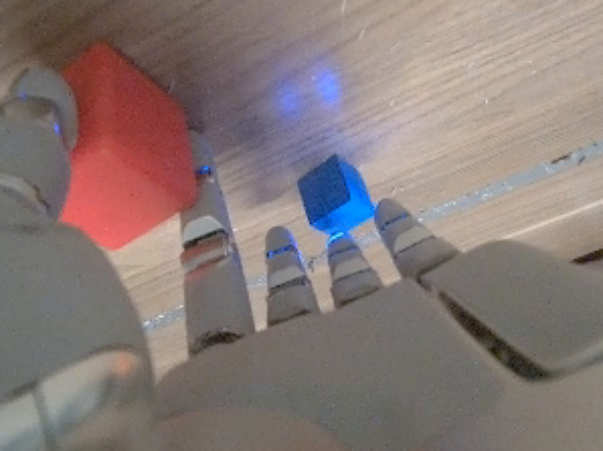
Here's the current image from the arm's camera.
how wide the small blue cube located at (334, 197) is? I need it in meters. Number only.
Answer:
0.031
Say how far the small blue cube located at (334, 197) is from the red block located at (124, 140). I need it in meters. Number only.
Answer:
0.110
The red block located at (124, 140) or the small blue cube located at (334, 197), farther from camera?
Answer:
small blue cube
